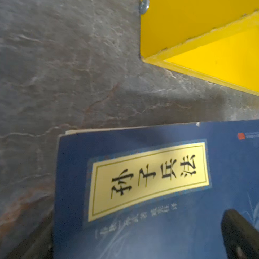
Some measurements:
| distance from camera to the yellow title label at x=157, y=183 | 110 millimeters |
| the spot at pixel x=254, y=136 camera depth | 159 millimeters |
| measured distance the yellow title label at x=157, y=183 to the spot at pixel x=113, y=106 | 55 millimeters |
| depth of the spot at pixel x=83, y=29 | 107 millimeters |
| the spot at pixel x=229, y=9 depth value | 77 millimeters |
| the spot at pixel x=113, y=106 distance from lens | 120 millimeters |
